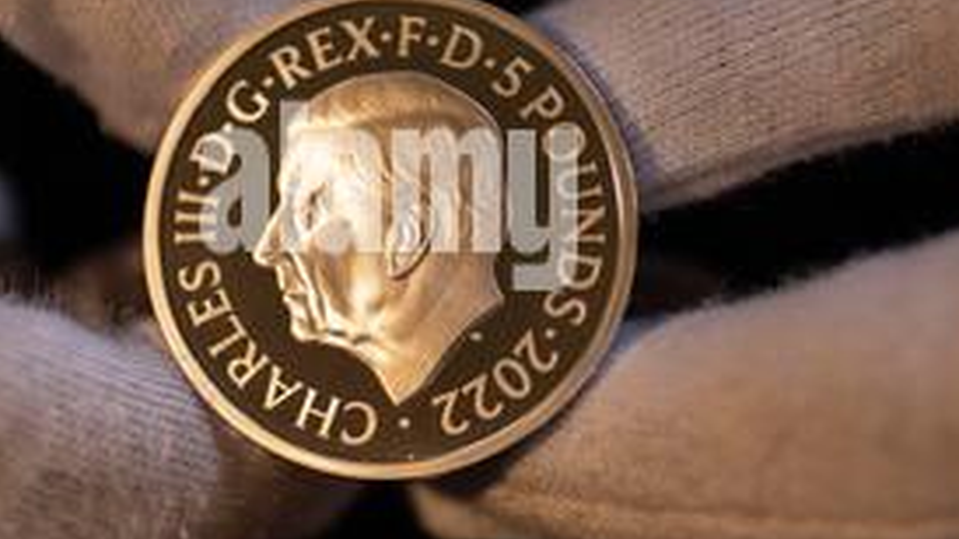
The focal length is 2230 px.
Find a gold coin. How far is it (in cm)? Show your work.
Location: (390, 232)
Edge pixels: (222, 414), (561, 54)
Apparent span = sqrt((561 - 222)**2 + (414 - 54)**2) = 494 px
True span ~ 3.9 cm
Depth = focal length * true span / apparent span = 2230 * 3.9 / 494 = 17.6 cm
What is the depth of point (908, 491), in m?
0.161
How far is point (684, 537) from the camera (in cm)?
17.0
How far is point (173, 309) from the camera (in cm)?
17.4
